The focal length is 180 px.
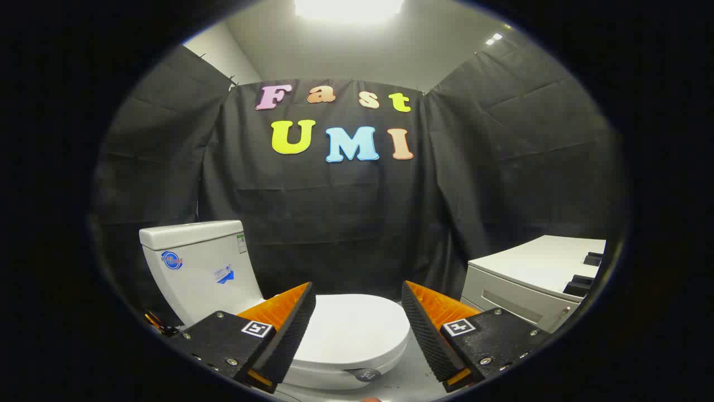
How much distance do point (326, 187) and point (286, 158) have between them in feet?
1.252

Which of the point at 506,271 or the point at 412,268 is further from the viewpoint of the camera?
the point at 412,268

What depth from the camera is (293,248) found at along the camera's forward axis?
1.111 meters

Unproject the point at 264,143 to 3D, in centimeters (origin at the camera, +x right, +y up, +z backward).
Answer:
(-72.4, 54.9, -113.1)

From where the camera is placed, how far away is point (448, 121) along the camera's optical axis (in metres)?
1.126

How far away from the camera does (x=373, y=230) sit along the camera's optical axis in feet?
4.133

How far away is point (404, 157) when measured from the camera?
1376 mm

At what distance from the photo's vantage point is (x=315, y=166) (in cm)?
122.9

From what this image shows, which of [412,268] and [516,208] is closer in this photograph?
[516,208]

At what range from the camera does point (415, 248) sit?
1340 mm

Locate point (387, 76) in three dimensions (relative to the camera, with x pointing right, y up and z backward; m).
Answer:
(0.292, 1.764, -1.592)

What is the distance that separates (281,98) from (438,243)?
1.902m

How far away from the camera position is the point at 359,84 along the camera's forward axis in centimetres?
143.5

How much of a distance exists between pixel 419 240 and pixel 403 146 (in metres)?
0.878

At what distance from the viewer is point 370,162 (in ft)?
4.315

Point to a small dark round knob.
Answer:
(366, 374)

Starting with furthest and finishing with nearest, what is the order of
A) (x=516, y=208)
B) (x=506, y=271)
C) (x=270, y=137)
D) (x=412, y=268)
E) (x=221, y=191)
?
(x=412, y=268)
(x=270, y=137)
(x=221, y=191)
(x=516, y=208)
(x=506, y=271)

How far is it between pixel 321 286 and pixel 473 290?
3.285ft
